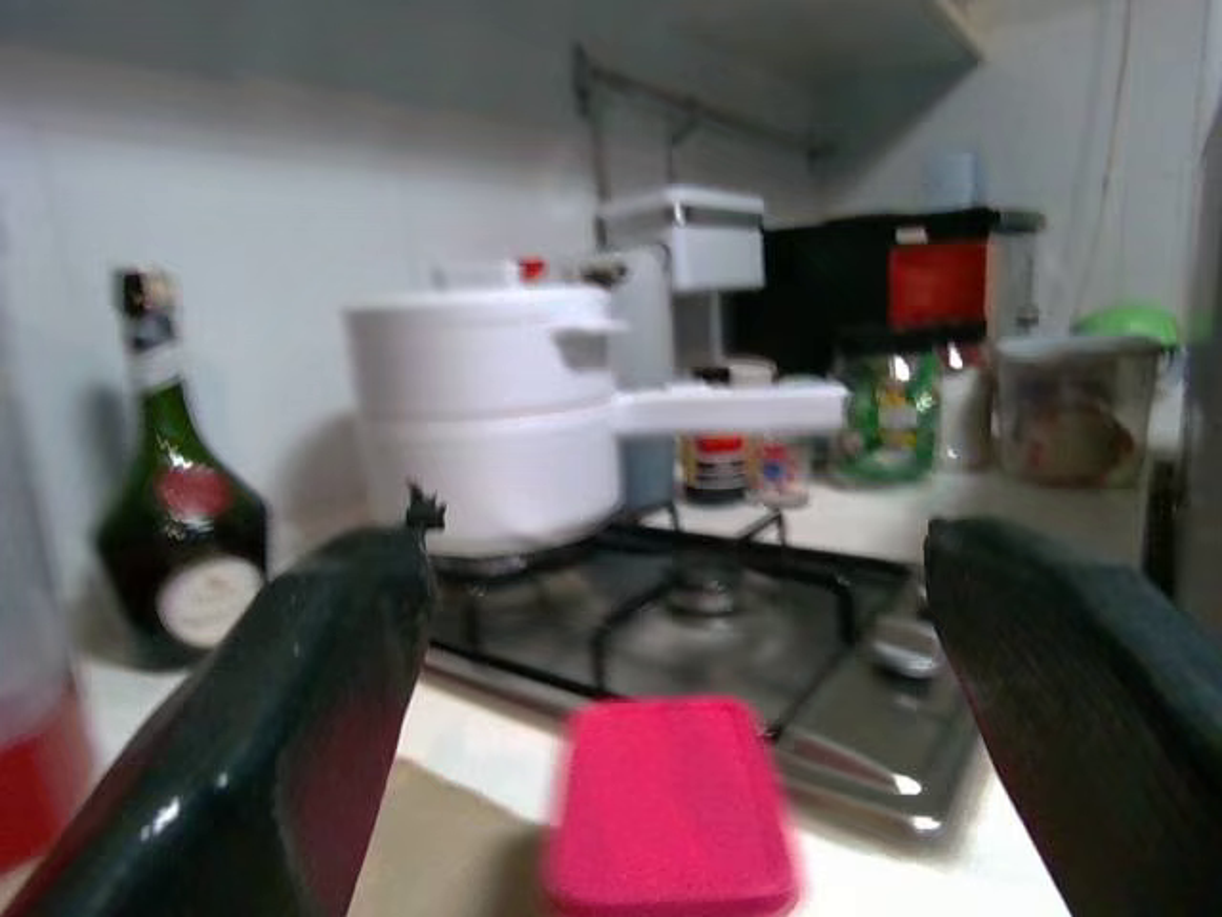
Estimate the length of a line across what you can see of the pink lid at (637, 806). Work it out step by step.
Physical size ≈ 6.3 cm
Edge pixels: (558, 806), (785, 806)
Apparent size = 785 − 558 = 227 px
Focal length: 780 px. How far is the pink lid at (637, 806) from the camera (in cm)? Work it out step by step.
Depth = focal length × physical size ÷ apparent size = 780 × 6.3 ÷ 227 = 21.6 cm
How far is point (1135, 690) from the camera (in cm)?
6.2
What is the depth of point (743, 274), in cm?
98.1
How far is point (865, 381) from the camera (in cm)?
77.0
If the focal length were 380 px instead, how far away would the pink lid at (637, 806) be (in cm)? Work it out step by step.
Depth = focal length × physical size ÷ apparent size = 380 × 6.3 ÷ 227 = 10.5 cm
